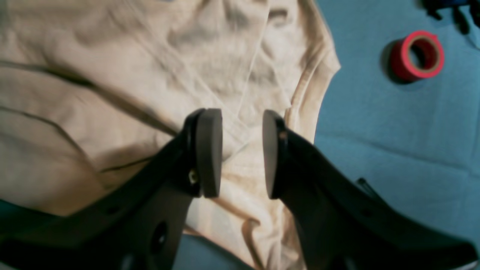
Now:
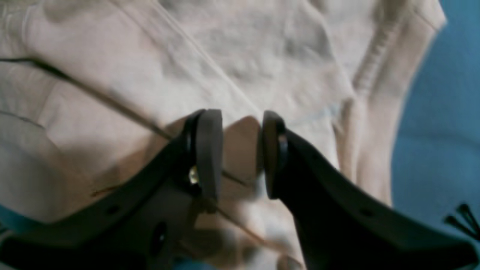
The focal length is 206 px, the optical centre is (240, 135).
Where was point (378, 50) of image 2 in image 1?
[304, 82]
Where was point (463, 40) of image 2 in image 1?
[348, 81]
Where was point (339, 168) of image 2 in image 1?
hidden
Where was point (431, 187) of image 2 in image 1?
[340, 168]
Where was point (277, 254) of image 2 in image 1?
[246, 220]
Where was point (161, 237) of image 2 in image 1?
on the gripper
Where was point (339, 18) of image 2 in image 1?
[281, 63]
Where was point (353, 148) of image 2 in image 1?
hidden
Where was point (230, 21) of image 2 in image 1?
[216, 58]
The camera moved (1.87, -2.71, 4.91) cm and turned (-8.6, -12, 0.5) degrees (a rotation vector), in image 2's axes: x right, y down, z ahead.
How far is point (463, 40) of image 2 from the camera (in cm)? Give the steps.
In image 1: (348, 81)
Lens distortion: too large to triangulate
Depth ≈ 10.5 cm
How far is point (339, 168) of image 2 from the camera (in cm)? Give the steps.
In image 1: hidden, so can't triangulate
Depth ≈ 11.4 cm
